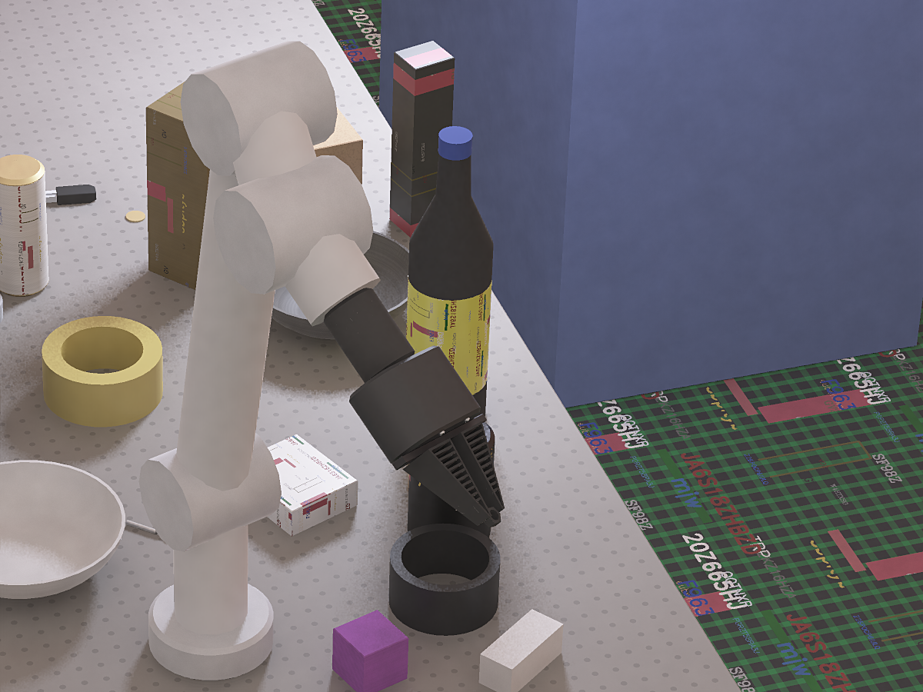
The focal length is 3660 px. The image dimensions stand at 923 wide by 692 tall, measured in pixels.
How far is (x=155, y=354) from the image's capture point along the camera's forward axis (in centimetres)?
338.5

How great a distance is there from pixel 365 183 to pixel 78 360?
435mm

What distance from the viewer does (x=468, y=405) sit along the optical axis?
105.64 inches

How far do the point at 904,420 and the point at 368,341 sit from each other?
2.446 m

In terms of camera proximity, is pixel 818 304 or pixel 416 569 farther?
pixel 818 304

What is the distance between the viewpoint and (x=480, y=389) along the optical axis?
3.370 m

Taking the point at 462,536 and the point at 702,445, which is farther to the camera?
the point at 702,445

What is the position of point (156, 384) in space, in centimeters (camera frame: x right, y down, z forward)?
(-28.2, 3.5, 338.5)

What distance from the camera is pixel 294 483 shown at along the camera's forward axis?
3.263 meters

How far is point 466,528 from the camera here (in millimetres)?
3186

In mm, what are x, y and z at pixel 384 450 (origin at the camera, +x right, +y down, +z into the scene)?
(-56, 76, 2657)

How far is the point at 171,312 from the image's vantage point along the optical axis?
352.7 cm

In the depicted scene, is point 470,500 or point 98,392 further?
point 98,392

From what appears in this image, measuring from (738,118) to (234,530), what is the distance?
6.367 feet

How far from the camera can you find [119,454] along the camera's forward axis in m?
3.338

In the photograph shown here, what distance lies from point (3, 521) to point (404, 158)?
61.2cm

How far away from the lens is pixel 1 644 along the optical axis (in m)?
3.110
